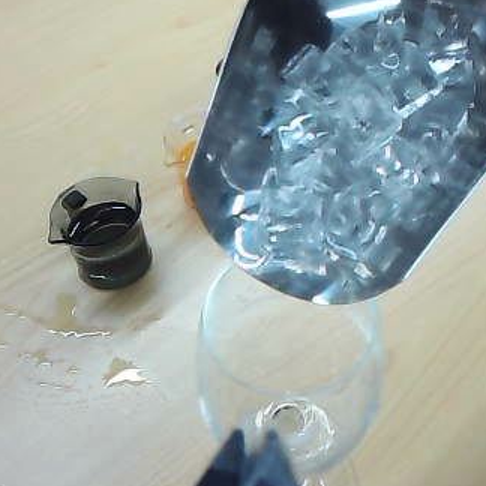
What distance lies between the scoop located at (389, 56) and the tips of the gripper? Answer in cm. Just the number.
20.4

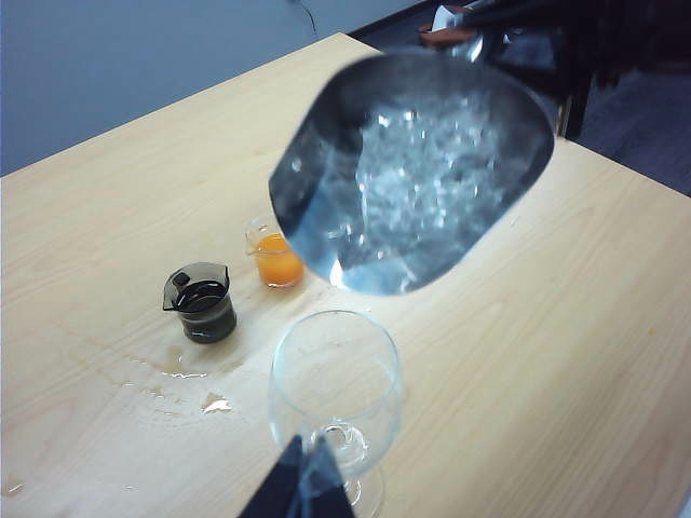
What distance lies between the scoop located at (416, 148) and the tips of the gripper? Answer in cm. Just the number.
19.3

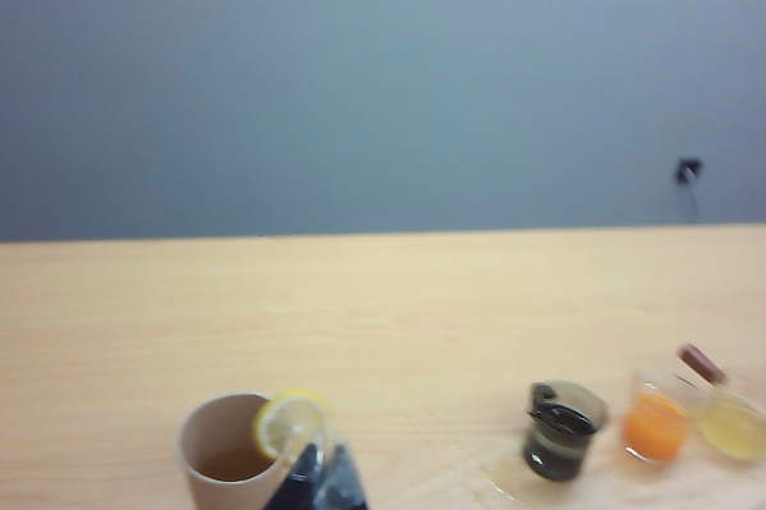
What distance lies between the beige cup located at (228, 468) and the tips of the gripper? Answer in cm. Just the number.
37.5

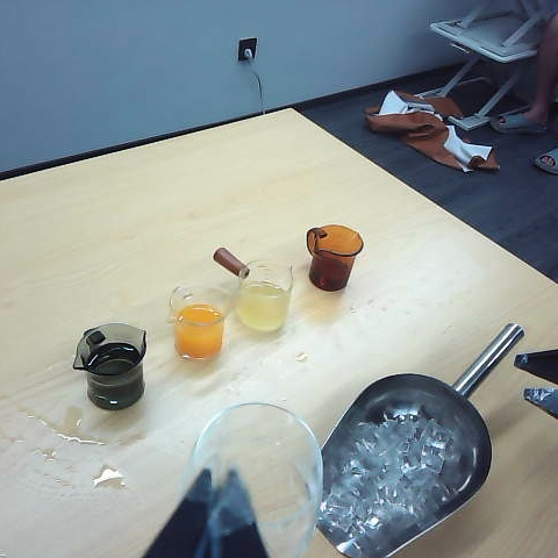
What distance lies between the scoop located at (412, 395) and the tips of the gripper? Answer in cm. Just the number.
42.1

